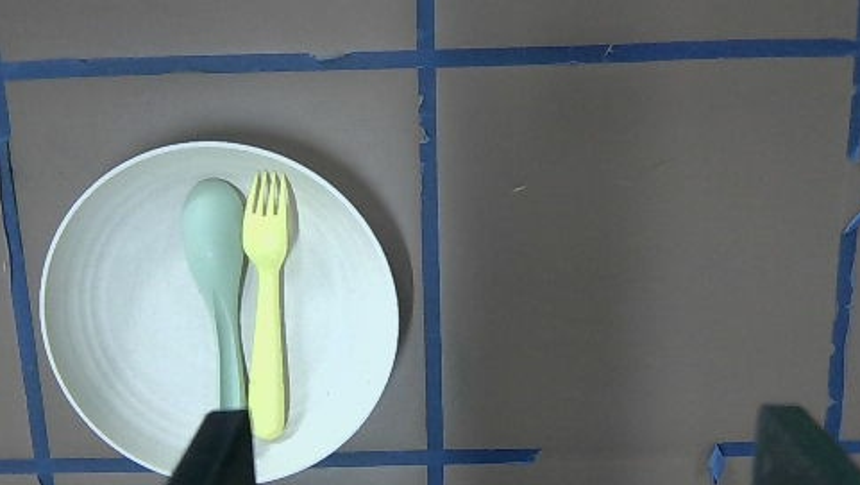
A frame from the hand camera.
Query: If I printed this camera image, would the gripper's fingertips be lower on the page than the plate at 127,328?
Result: yes
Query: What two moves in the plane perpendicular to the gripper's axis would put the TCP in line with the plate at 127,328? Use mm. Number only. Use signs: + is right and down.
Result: [-202, 88]
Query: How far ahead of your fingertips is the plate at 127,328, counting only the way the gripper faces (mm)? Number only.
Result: 312
